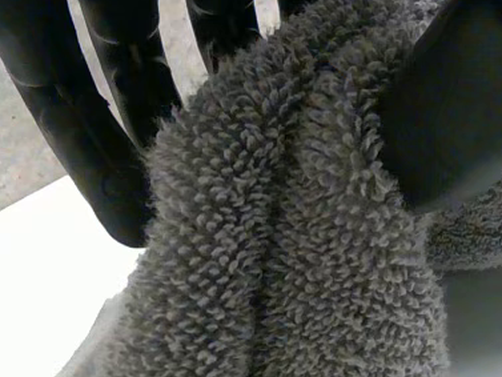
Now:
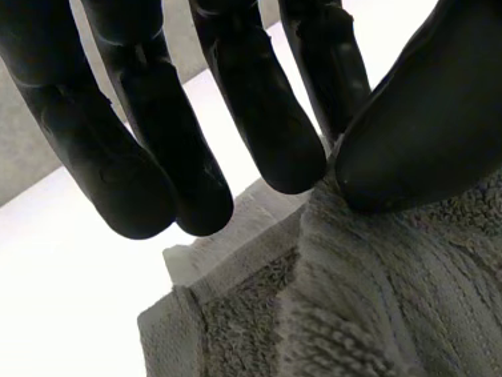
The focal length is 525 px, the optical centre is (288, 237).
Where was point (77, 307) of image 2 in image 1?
out of view
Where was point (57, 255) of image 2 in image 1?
out of view
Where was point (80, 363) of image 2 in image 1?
out of view
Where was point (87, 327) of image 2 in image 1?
out of view
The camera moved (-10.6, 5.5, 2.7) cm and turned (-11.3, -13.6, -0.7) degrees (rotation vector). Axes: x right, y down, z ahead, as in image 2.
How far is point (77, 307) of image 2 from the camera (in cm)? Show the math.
Match in image 1: out of view, so can't triangulate
Estimated depth ≈ 35.5 cm
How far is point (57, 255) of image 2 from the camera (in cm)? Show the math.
Match in image 1: out of view, so can't triangulate
Estimated depth ≈ 43.5 cm
